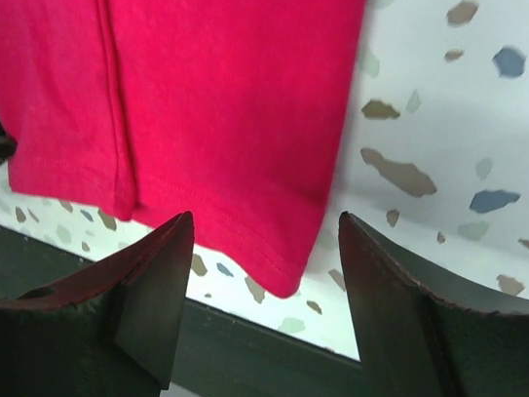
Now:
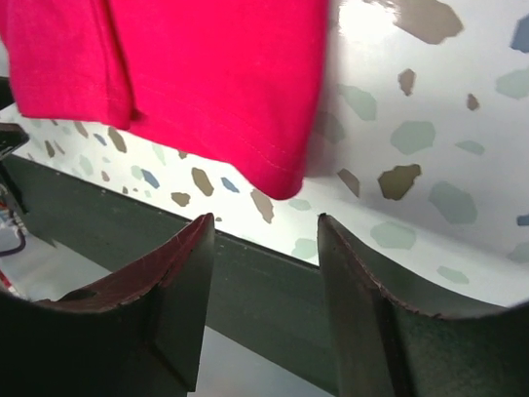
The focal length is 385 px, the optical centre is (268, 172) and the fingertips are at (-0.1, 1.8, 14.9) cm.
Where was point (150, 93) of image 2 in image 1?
[158, 193]
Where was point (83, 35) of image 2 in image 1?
[94, 137]
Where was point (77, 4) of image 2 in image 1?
[94, 114]
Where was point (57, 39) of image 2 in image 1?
[66, 136]
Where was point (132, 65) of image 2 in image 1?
[142, 168]
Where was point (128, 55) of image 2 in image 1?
[138, 159]
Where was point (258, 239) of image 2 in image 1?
[247, 315]
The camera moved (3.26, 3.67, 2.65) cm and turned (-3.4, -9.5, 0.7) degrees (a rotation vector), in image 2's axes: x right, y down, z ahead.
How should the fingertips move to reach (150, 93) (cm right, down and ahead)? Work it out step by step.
Same point in image 1: (158, 193)
Lens distortion: small
Corrected for the turn = (158, 193) rotated by (3.4, 9.5, -0.7) degrees = (225, 171)
Shift in y = 171 - 93 = 78 px
Pixels from centre = 171 - 172 = -1 px
Depth = (focal length × move down - pixels from centre × move ahead) / shift = (385 × 3.67 - (-1) × 2.65) / 78 = (1412.95 - (-2.65)) / 78 = 1415.6 / 78 = 18.1 cm
Right of the camera = (x - centre x) × depth / focal length = (150 - 268) × 18.1 / 385 = -5.5 cm
Down from the camera = (y - centre y) × depth / focal length = (93 - 172) × 18.1 / 385 = -3.7 cm
From the fingertips = (right, down, depth) - fingertips = (-5.5, -3.7, 18.1) - (-0.1, 1.8, 14.9) = (-5.4, -5.5, 3.2) cm
Between the fingers? no
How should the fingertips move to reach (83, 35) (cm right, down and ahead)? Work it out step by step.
Same point in image 1: (94, 137)
Lens distortion: small
Corrected for the turn = (94, 137) rotated by (3.4, 9.5, -0.7) degrees = (165, 118)
Shift in y = 118 - 35 = 83 px
Pixels from centre = 118 - 172 = -54 px
Depth = (focal length × move down - pixels from centre × move ahead) / shift = (385 × 3.67 - (-54) × 2.65) / 83 = (1412.95 - (-143.1)) / 83 = 1556.05 / 83 = 18.7 cm
Right of the camera ≈ -9.1 cm
Down from the camera ≈ -6.8 cm
From the fingertips = (right, down, depth) - fingertips = (-9.1, -6.8, 18.7) - (-0.1, 1.8, 14.9) = (-9.0, -8.6, 3.8) cm
Between the fingers? no
